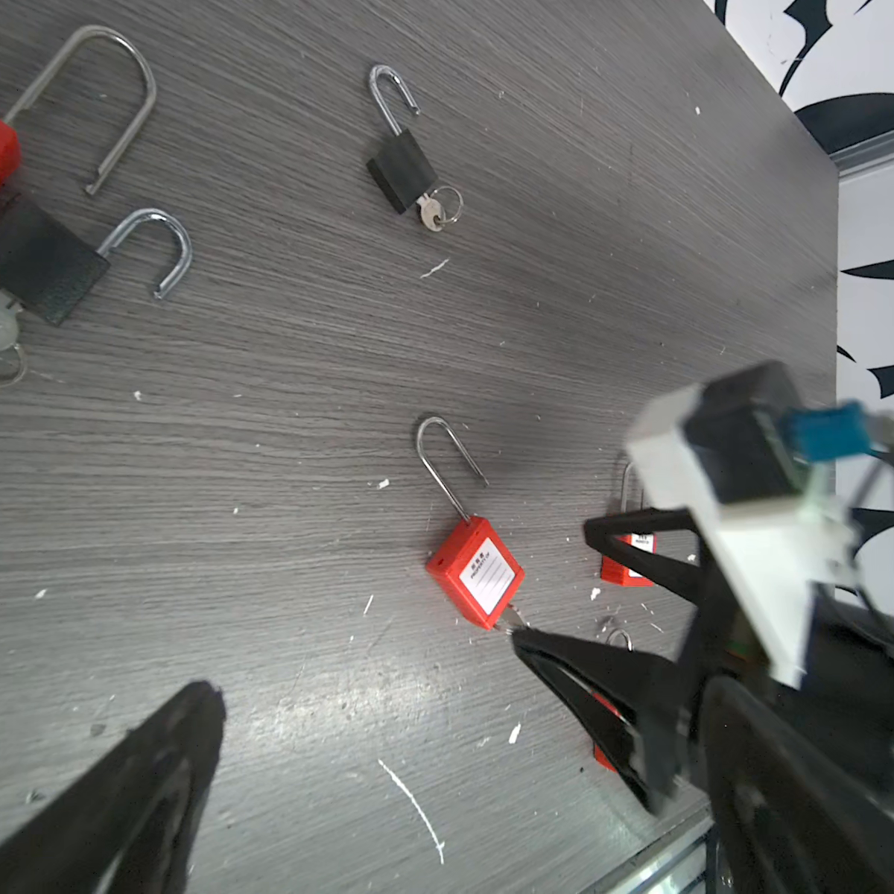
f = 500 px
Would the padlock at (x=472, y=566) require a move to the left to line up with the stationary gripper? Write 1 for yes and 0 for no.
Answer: 1
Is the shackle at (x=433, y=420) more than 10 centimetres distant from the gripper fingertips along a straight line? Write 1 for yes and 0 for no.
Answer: 1
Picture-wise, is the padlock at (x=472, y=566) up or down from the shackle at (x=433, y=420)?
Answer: Down
